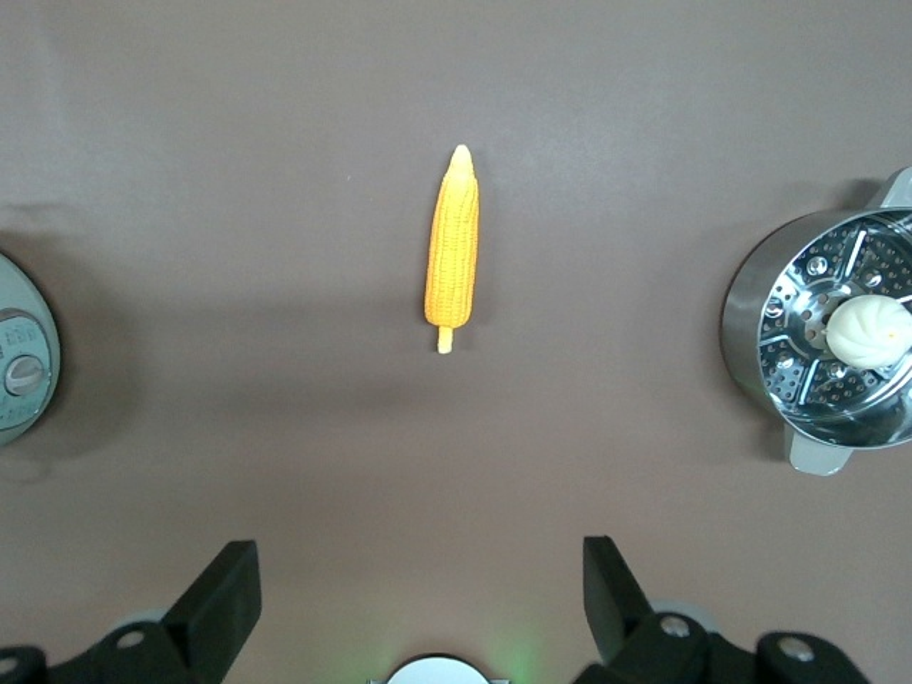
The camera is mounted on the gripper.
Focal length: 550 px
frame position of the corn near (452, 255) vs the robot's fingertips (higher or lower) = higher
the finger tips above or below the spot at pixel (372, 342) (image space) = below
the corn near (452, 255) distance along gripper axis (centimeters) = 40.0
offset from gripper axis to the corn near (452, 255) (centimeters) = right 0.8 / up 10.2
